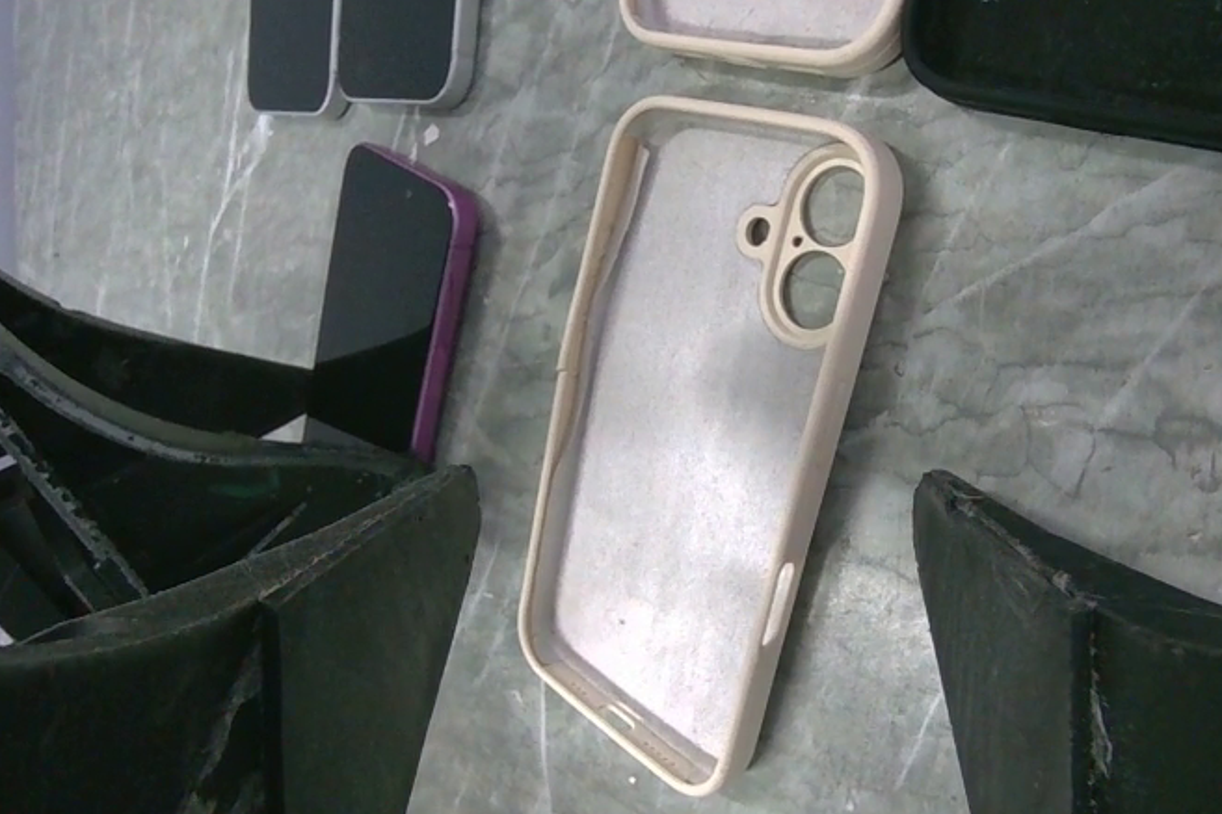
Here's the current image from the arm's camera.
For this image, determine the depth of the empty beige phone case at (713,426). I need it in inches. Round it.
Around 7 inches.
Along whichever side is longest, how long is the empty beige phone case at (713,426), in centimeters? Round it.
Around 15 centimeters.
